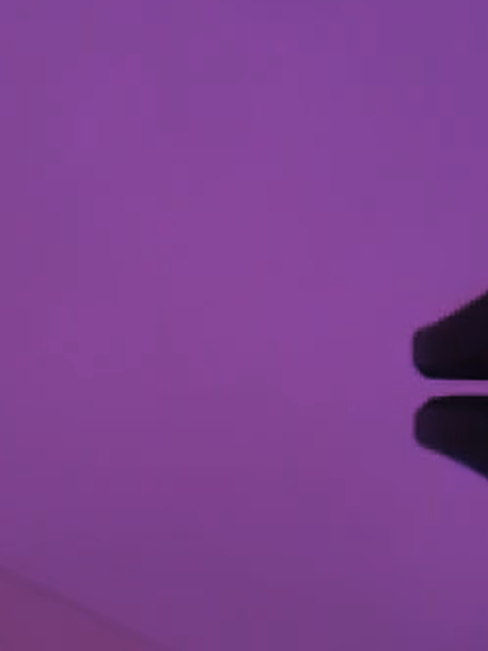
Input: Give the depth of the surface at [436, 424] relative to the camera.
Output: 11.0 cm.
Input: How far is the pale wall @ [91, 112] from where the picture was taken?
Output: 42.6 cm.
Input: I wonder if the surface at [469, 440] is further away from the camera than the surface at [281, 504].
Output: No.
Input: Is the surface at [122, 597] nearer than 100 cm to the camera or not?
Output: Yes.
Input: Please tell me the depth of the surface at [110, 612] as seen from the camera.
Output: 48.0 cm.
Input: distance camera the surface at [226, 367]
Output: 45.4 cm.
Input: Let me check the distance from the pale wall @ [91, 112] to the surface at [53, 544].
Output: 20.7 cm.
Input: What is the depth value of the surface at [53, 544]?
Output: 47.1 cm.
